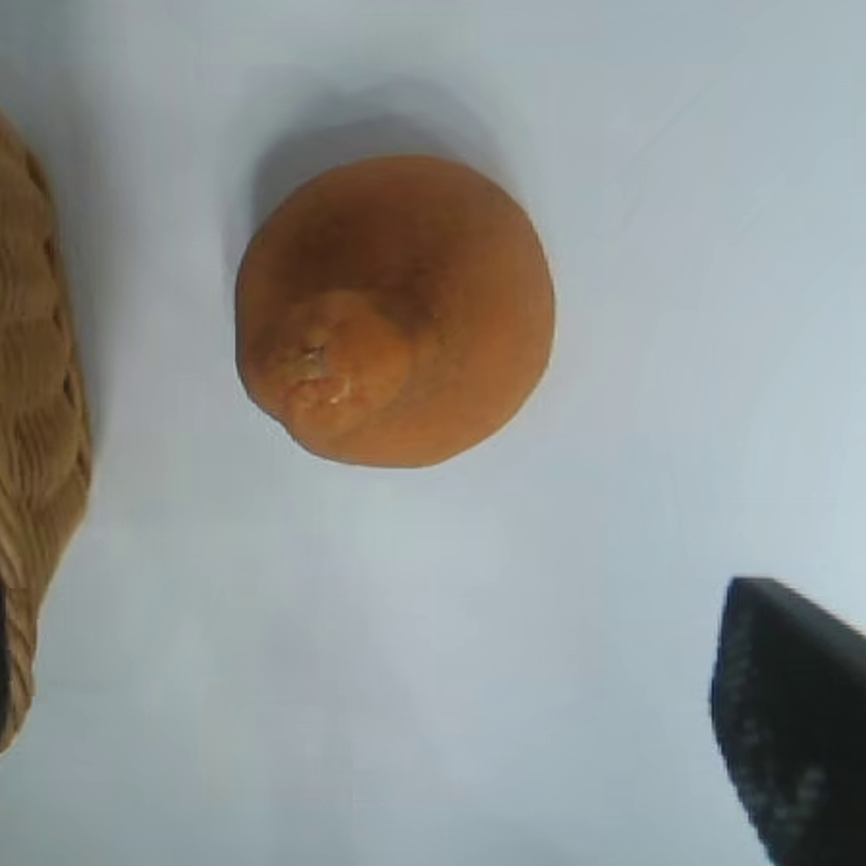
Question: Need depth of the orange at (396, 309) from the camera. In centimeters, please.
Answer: The camera is 22.2 cm from the orange at (396, 309).

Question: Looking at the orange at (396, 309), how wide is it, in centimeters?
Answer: Maybe 8.4 cm.

